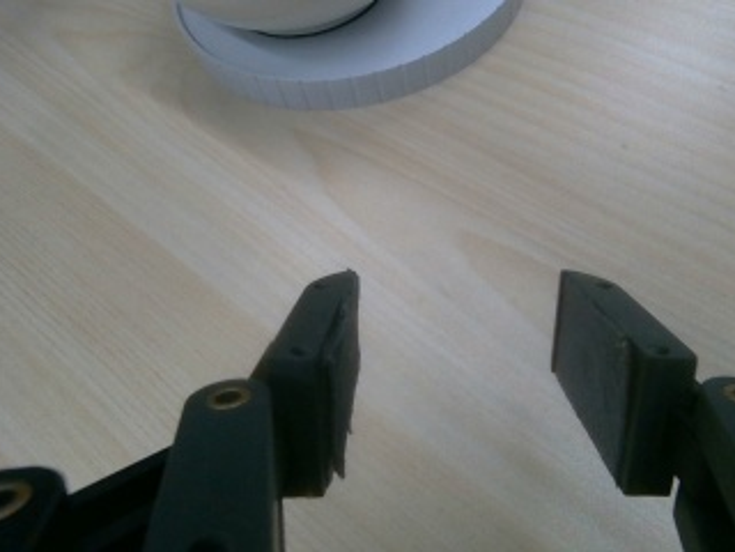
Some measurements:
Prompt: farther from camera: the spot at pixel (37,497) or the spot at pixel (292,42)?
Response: spot at pixel (292,42)

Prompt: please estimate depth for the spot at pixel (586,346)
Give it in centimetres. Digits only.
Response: 8.6

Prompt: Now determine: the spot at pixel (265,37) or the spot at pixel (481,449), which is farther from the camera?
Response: spot at pixel (265,37)

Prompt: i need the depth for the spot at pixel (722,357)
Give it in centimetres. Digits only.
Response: 13.5

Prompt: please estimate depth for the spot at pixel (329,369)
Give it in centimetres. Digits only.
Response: 7.4

